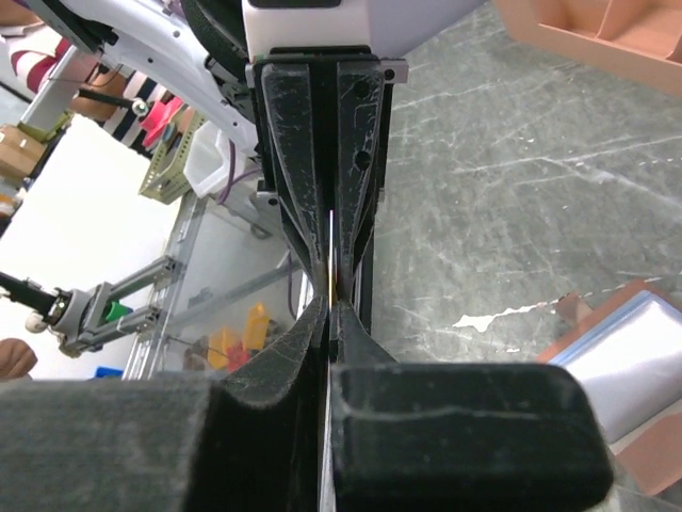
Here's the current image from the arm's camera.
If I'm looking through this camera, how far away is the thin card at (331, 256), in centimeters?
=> Around 20.4cm.
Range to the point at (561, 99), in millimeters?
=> Around 458mm.
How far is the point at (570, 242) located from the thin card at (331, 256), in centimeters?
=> Around 27.1cm.
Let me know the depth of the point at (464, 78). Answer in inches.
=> Around 22.9in.
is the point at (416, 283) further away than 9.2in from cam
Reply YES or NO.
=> YES.
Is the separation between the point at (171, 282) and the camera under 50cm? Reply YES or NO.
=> NO.
